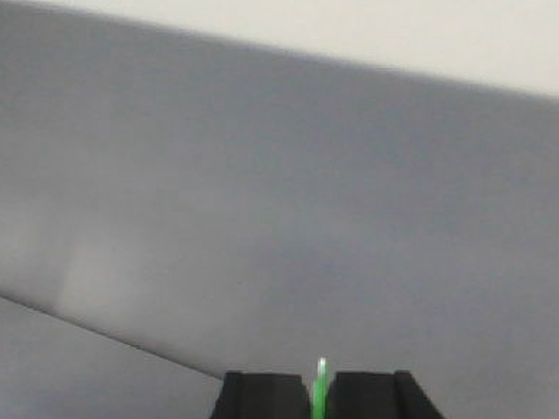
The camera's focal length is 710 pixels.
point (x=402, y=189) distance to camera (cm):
47.9
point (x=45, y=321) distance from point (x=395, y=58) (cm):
54.8
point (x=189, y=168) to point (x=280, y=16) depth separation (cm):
42.6
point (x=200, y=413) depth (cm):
49.6
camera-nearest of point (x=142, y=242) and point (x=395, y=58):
point (x=395, y=58)
